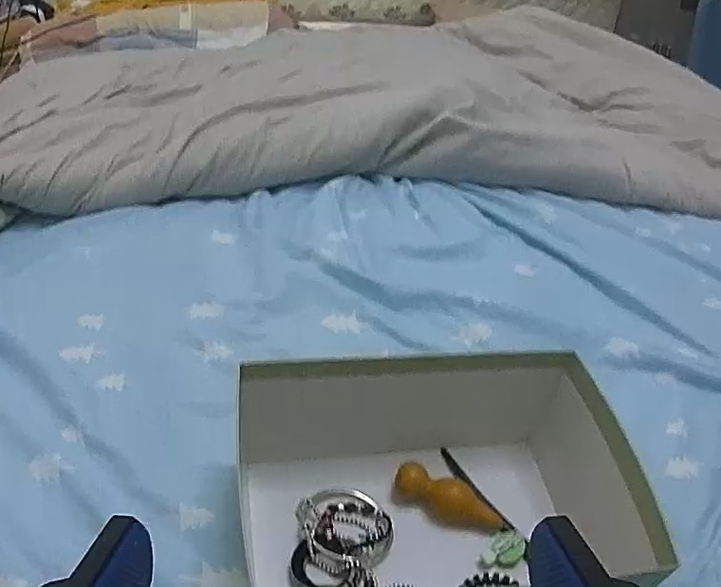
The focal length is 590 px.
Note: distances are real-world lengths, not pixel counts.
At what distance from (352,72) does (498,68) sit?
1.096 feet

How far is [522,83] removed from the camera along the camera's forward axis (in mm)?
1094

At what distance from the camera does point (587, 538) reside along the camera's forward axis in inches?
14.77

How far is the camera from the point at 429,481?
0.41 m

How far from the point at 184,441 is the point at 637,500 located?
1.105 ft

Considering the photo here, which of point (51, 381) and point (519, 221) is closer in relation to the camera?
point (51, 381)

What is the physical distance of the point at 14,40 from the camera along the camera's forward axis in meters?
1.23

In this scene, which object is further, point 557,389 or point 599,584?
point 557,389

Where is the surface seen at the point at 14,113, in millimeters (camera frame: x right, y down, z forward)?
(-528, -296, 768)

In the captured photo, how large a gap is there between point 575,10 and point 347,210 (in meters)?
1.54

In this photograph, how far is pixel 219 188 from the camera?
72.3 cm

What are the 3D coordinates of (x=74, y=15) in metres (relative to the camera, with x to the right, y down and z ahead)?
(-0.729, -0.751, 1.281)

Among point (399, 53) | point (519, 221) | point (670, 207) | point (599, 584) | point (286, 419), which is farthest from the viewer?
point (399, 53)

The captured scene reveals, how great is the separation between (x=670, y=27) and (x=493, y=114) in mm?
1618

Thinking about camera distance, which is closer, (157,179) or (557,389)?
(557,389)

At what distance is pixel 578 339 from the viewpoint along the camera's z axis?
1.873ft

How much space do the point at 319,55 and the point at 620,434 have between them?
0.99 metres

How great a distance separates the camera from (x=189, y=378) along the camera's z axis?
19.34 inches

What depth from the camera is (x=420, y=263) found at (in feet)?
2.14

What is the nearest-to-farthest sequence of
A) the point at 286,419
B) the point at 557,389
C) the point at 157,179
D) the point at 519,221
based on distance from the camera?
the point at 286,419
the point at 557,389
the point at 157,179
the point at 519,221

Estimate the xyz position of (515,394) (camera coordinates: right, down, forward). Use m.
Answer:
(0.118, 0.074, 0.427)

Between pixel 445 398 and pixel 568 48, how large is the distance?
109.2 cm

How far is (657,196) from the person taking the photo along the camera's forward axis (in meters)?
0.85
